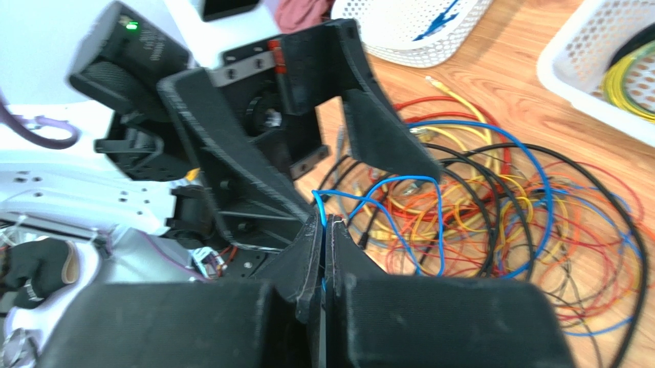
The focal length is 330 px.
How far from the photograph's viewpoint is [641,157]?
379 mm

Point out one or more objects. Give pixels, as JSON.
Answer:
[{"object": "thin blue cable", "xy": [387, 214]}]

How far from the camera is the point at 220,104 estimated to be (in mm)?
161

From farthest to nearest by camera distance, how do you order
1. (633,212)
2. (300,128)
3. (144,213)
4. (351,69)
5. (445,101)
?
(445,101) → (144,213) → (633,212) → (300,128) → (351,69)

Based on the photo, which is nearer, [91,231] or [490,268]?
[490,268]

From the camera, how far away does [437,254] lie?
1.435 feet

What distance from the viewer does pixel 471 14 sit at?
485 mm

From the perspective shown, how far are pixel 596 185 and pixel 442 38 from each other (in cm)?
26.9

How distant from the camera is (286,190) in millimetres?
163

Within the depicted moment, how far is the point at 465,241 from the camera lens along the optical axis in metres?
0.428

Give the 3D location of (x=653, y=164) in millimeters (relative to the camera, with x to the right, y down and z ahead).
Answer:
(375, -20, 371)

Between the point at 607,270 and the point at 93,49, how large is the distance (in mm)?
506

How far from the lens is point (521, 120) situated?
45.4 centimetres

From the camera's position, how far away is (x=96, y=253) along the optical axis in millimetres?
749

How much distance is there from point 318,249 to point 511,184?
0.410 m

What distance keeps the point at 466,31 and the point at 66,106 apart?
53.3cm

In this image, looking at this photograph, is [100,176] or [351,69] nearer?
[351,69]

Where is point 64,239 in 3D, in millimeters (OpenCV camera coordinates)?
(-567, 124, 715)
